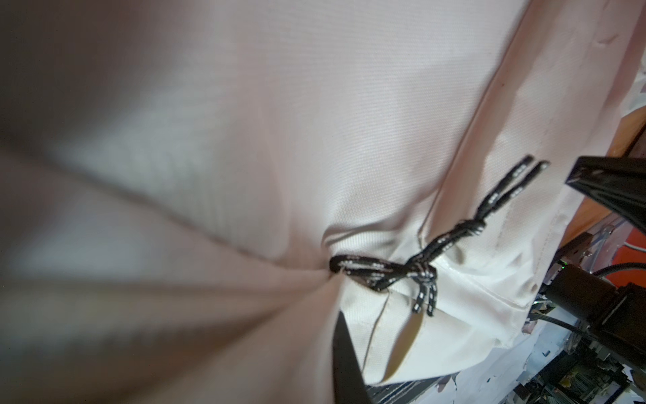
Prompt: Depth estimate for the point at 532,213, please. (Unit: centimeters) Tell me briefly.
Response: In camera coordinates, the point at 532,213 has a depth of 11.5 cm.

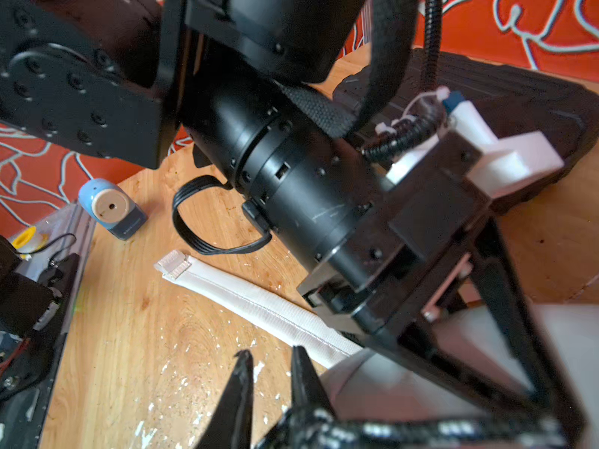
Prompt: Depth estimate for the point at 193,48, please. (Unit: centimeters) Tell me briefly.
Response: In camera coordinates, the point at 193,48 has a depth of 9.9 cm.

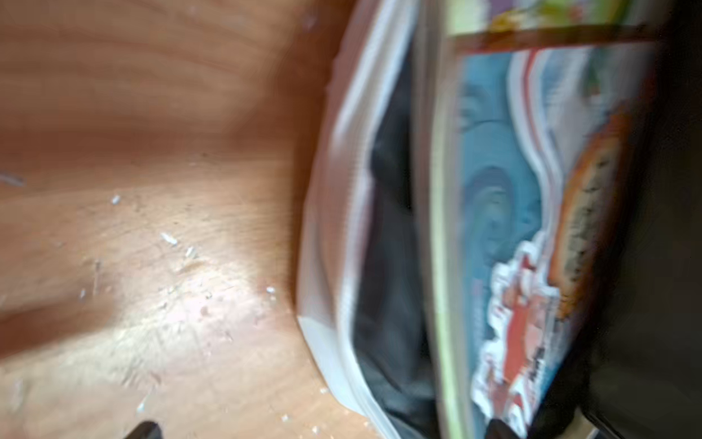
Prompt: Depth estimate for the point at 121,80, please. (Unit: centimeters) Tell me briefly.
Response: In camera coordinates, the point at 121,80 has a depth of 8.9 cm.

